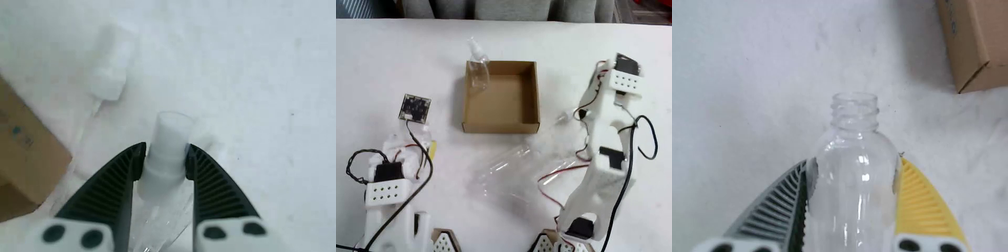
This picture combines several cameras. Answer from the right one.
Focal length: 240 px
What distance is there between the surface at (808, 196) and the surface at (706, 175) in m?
0.145
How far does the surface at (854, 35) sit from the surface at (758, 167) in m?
0.137
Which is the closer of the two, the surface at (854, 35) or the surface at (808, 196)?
surface at (808, 196)
